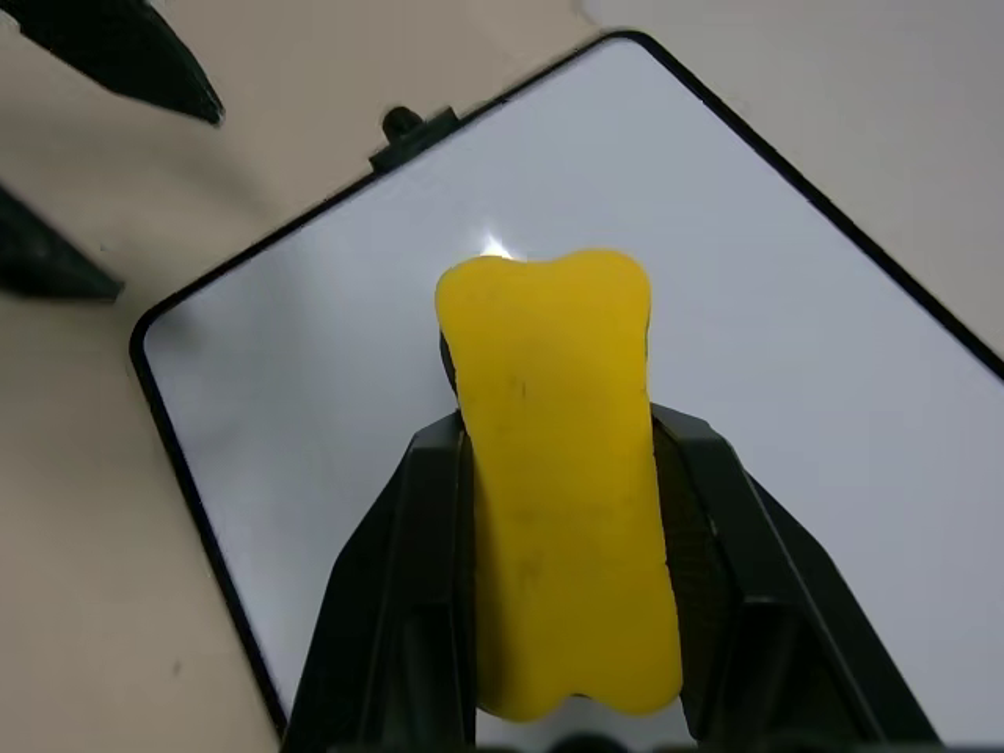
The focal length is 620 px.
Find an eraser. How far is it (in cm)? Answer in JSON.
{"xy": [557, 472], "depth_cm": 8.4}
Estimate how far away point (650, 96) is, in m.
0.172
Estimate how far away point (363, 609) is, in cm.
6.2
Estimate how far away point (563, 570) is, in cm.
8.1
